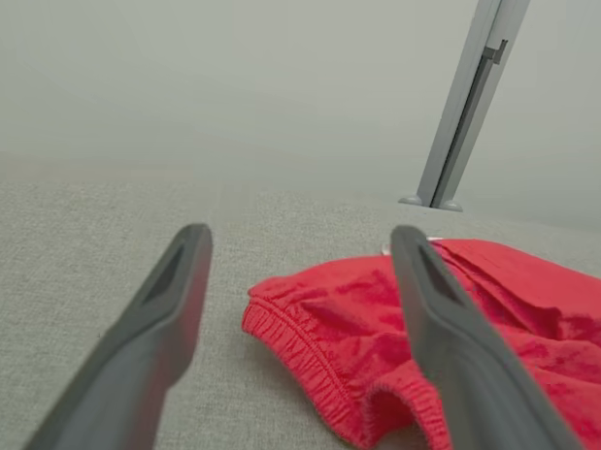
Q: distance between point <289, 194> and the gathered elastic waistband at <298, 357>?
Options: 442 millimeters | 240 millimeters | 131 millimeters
240 millimeters
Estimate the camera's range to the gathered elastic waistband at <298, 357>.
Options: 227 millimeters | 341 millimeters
227 millimeters
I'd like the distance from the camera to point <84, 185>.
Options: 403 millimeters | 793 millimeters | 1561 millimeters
403 millimeters
